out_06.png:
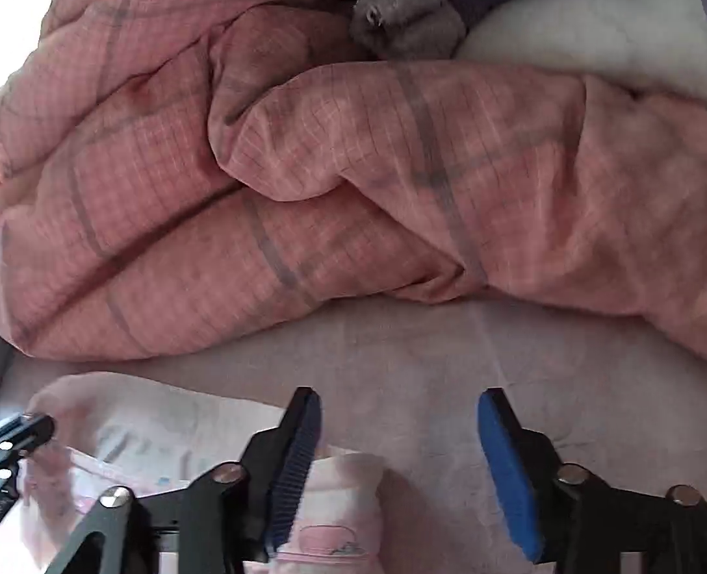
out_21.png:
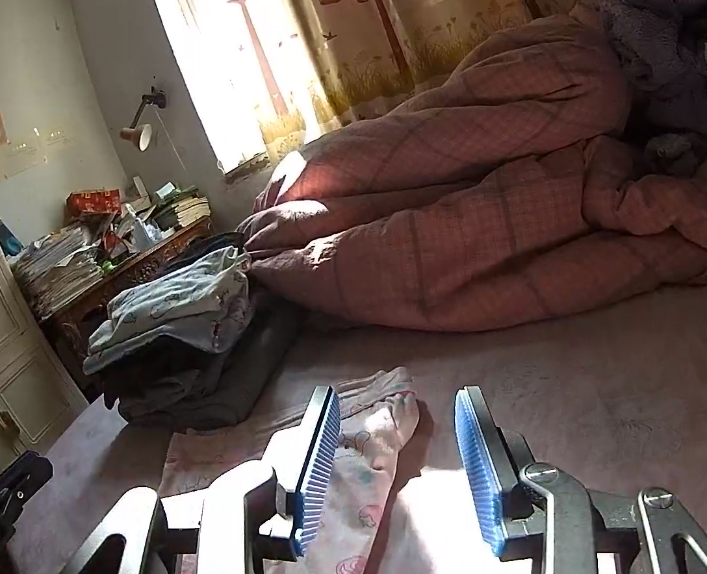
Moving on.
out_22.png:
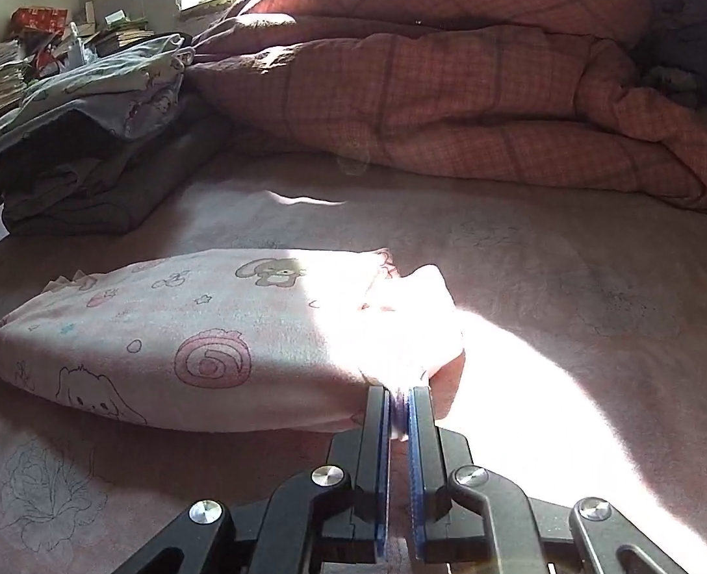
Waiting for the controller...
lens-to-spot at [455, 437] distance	9.4 centimeters
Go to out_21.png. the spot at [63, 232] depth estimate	128.3 centimeters
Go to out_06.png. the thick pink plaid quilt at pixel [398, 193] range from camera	15.0 centimeters
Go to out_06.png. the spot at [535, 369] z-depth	13.3 centimeters
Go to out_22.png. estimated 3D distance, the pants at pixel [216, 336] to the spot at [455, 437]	10.4 centimeters
